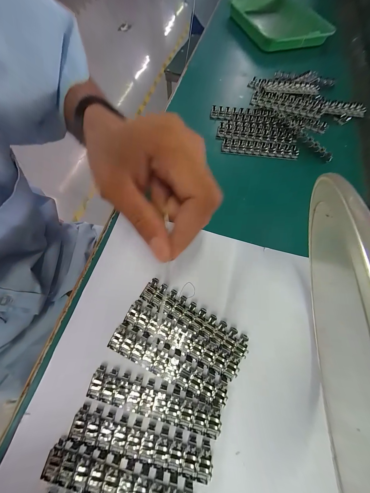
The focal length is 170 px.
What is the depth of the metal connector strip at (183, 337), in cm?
15.9
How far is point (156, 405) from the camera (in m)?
0.141
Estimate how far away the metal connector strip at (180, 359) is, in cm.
15.2
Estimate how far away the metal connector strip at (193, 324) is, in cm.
16.4
